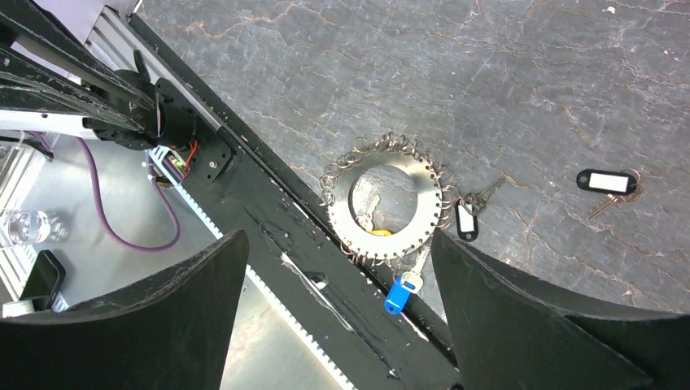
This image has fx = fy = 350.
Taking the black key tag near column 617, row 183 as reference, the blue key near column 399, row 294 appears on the left side in the photo.
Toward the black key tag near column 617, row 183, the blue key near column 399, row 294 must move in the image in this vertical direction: up.
